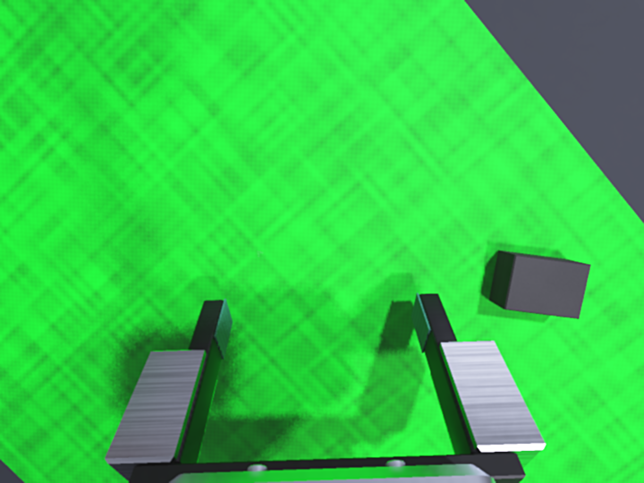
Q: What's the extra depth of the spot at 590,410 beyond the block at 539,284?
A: 2.1 cm
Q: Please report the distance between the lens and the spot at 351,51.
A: 14.6 cm
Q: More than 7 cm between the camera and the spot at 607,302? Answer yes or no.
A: yes
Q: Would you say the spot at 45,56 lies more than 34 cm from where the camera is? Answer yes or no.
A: no
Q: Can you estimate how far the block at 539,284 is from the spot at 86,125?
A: 21.4 cm
